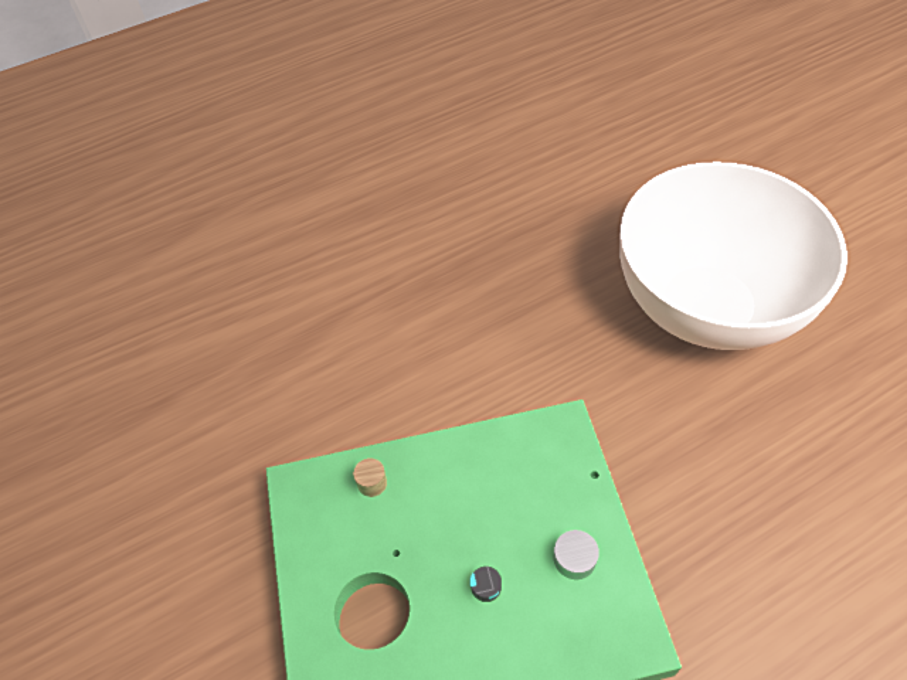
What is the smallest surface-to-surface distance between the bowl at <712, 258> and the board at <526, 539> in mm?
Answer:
64 mm
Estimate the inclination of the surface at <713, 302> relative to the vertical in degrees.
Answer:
90 deg
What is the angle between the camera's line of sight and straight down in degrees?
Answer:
35 deg
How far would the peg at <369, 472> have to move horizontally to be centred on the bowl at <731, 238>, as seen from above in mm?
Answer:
249 mm
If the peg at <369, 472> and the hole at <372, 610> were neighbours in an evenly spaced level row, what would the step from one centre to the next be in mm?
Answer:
69 mm
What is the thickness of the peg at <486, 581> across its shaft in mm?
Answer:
16 mm
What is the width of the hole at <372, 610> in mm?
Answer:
38 mm
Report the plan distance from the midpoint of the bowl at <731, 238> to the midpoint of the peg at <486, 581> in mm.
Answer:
242 mm
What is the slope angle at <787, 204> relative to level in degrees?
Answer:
81 deg
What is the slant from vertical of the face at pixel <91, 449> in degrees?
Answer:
90 deg
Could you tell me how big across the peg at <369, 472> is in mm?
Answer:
16 mm
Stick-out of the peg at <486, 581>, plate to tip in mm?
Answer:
8 mm
